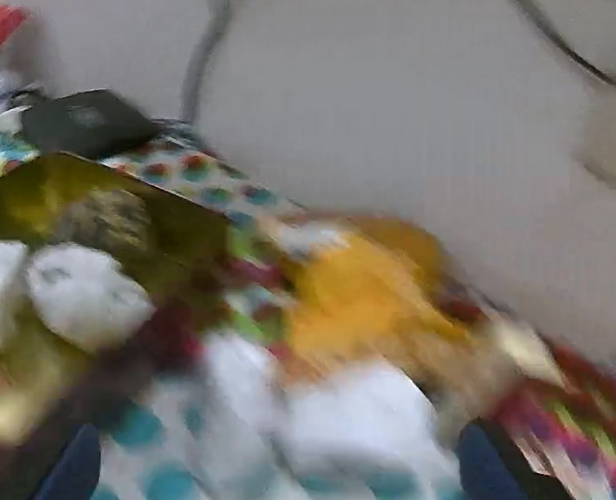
**Question:** What is the distance between the camera and the surface at 281,277 (inches)? Round it.
**Answer:** 13

**Question:** I want to know how far the surface at 528,393 is from the camera. I need it in inches. Round it.
**Answer:** 8

**Question:** How much is the distance from the surface at 75,232 to the surface at 528,393 (inches)? Round it.
**Answer:** 10

**Question:** Has the surface at 224,187 got more than 8 in of space between it and the camera? Yes or no?
**Answer:** yes

**Question:** From where this photo was taken, how far away is the surface at 576,350 (inches)? Round it.
**Answer:** 12

**Question:** How much distance separates the camera from the surface at 75,232 (inches)? Round it.
**Answer:** 10

